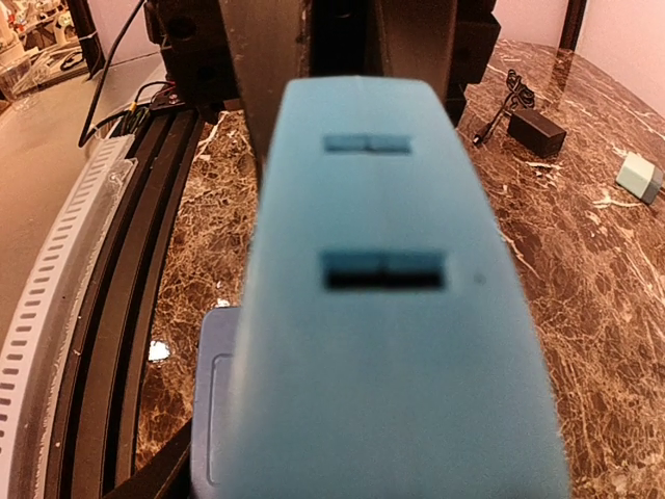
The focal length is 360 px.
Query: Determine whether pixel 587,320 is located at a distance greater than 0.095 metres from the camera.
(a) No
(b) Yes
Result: (b) Yes
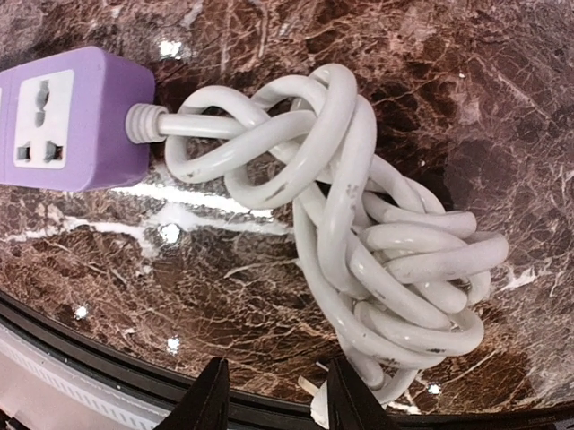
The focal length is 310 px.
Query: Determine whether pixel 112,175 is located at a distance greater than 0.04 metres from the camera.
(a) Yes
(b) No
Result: (a) Yes
